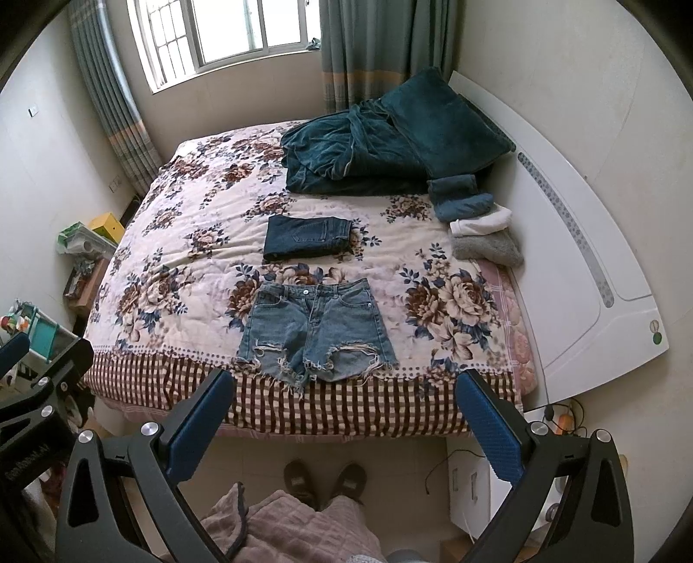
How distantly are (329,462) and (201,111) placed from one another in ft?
8.18

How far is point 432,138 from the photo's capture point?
991mm

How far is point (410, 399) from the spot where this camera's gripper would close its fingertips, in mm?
654

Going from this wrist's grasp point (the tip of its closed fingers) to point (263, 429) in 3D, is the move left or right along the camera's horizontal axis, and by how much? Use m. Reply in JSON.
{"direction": "left", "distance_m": 0.229}

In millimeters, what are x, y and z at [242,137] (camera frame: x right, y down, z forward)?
(-674, -1043, 1454)

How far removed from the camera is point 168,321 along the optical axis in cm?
81.9

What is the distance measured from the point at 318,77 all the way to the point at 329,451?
2.26 metres

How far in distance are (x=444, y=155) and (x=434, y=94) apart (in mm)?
380

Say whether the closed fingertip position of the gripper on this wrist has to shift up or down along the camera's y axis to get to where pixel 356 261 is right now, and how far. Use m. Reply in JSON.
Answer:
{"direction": "up", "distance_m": 0.154}

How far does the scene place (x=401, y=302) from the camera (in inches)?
33.68

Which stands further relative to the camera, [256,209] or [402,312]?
[256,209]

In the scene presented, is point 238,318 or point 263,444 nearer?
point 238,318

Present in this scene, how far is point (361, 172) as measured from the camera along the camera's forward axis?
3.379 ft

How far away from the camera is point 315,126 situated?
1180 millimetres

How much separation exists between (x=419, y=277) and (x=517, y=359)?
46.3 centimetres

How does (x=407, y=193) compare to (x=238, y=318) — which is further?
(x=407, y=193)

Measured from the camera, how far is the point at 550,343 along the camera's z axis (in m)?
0.72

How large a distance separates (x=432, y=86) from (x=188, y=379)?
5.306 ft

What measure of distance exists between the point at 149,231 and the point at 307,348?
3.457ft

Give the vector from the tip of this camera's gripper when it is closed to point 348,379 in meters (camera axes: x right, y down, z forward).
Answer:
(0.010, 0.201, 0.599)

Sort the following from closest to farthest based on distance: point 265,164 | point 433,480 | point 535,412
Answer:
1. point 535,412
2. point 433,480
3. point 265,164

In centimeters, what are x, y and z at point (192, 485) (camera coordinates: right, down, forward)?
(-74.1, 93.2, 89.8)

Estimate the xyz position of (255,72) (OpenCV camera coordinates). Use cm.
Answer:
(-63.3, -158.1, 133.5)

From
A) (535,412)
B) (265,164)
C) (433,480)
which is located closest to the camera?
(535,412)

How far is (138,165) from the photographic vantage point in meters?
1.68

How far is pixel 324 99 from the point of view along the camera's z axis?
1.58 metres

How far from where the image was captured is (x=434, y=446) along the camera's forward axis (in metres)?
1.04
